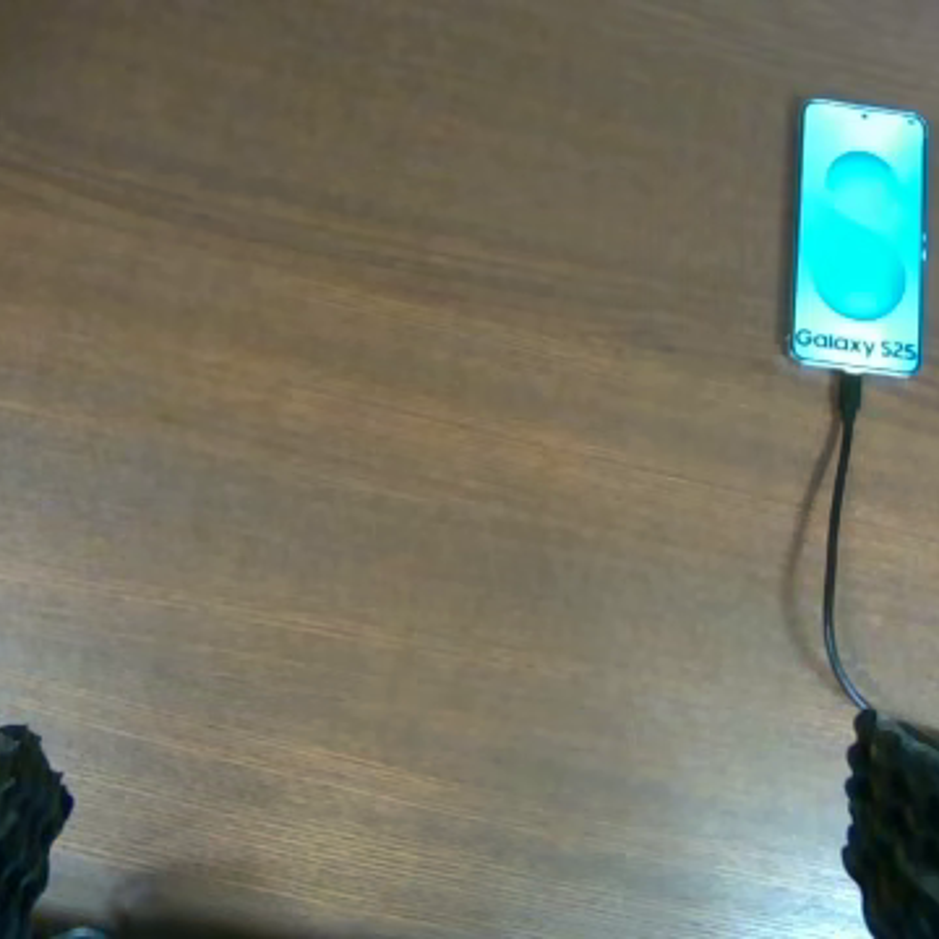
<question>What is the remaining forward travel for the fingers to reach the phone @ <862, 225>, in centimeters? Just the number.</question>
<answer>38.4</answer>
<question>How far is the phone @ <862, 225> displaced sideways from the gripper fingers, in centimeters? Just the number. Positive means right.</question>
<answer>21.1</answer>
